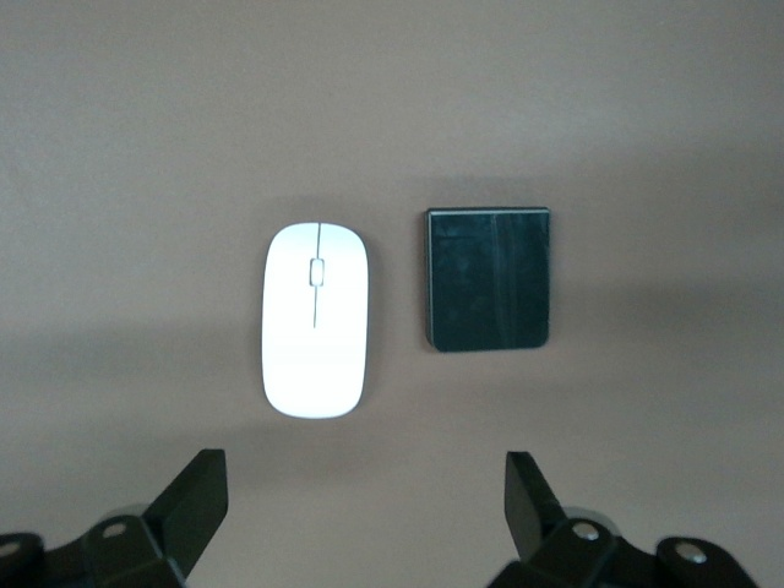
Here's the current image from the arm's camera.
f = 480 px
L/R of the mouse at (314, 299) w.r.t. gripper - left
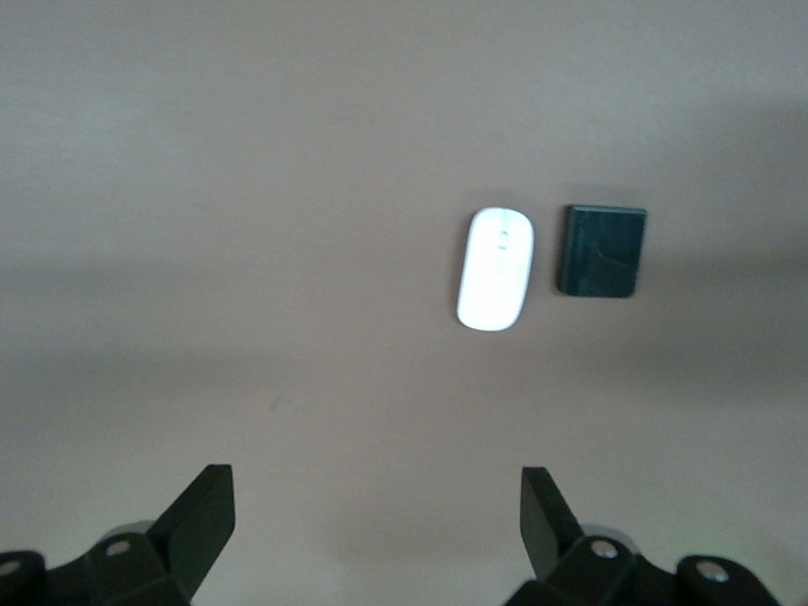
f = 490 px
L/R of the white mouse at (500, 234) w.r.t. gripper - right
